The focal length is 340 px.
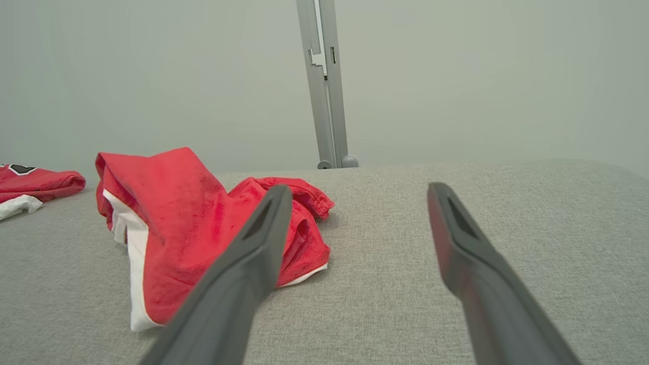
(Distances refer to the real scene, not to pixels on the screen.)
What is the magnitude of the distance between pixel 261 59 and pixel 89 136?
0.506 m

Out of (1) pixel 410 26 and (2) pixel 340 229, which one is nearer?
(2) pixel 340 229

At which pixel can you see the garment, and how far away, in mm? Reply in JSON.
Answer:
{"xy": [180, 224], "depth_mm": 278}

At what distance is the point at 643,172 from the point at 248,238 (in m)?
1.031

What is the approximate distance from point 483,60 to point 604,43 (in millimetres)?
247

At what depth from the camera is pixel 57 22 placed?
770 millimetres

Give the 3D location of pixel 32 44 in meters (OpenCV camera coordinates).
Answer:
(-0.676, -0.320, 0.800)

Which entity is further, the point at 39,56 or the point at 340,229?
the point at 39,56

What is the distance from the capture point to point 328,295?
28.2 centimetres

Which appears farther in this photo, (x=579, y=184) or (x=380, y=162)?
(x=380, y=162)

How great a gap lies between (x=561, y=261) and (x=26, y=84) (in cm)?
113.3

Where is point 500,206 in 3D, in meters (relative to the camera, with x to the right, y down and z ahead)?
(0.193, 0.026, 0.362)

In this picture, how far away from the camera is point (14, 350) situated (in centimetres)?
27.7

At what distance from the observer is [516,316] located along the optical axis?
64mm

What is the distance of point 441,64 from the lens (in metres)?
0.716

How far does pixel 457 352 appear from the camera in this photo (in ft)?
0.746

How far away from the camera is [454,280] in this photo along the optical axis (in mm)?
84

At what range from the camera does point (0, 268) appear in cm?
37.2
